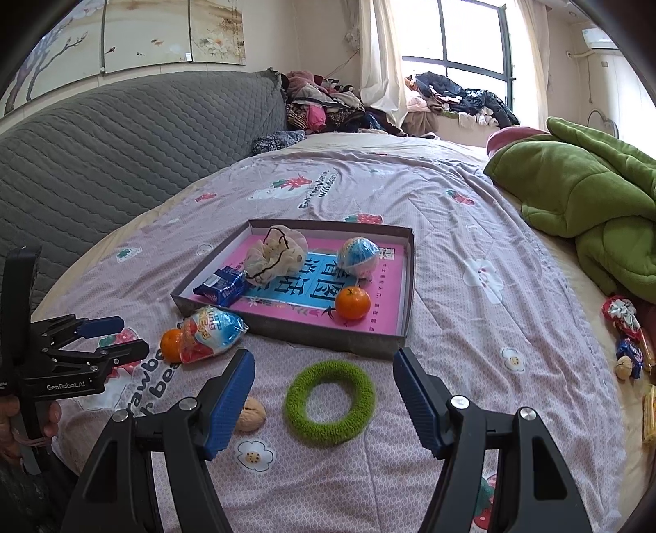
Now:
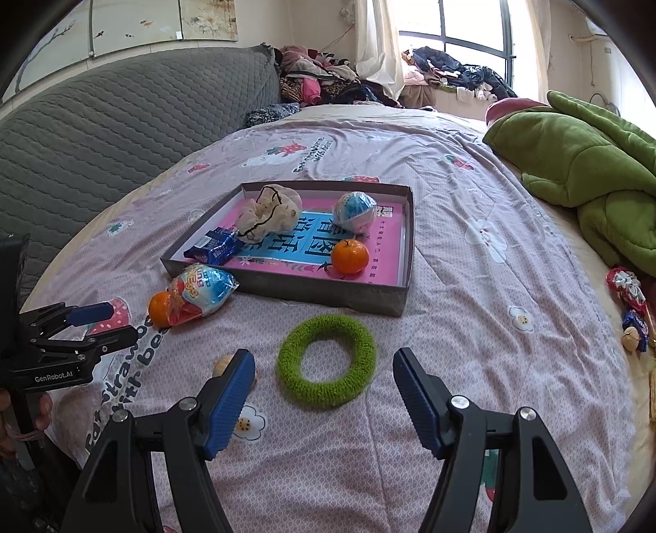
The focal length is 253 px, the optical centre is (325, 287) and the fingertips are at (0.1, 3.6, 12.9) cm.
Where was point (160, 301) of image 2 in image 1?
[171, 338]
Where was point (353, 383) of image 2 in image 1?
[353, 424]
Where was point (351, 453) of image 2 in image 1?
[350, 484]
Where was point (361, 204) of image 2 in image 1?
[364, 251]
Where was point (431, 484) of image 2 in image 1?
[422, 512]
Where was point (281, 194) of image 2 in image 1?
[288, 237]
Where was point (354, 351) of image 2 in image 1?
[355, 395]
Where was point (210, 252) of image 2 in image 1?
[219, 292]
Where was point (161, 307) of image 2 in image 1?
[173, 344]
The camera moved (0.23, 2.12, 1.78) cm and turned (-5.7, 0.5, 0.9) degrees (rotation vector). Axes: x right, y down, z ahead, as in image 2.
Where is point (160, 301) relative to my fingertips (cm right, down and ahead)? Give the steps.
In image 1: (171, 338)
Lens distortion: too large to triangulate
Depth: about 22.8 cm
Right of the camera: about -17.8 cm
Down from the camera: about 1.5 cm
From the fingertips = (right, down, depth) - fingertips = (-17.8, 1.5, 22.8) - (0.1, 3.6, 12.9) = (-17.9, -2.1, 9.9) cm
Between the fingers? no
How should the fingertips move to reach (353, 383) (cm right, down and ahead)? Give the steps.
In image 1: (353, 424)
Lens distortion: too large to triangulate
Depth: about 16.3 cm
Right of the camera: about 1.9 cm
Down from the camera: about 6.6 cm
From the fingertips = (right, down, depth) - fingertips = (1.9, 6.6, 16.3) - (0.1, 3.6, 12.9) = (1.8, 3.0, 3.4) cm
Between the fingers? no
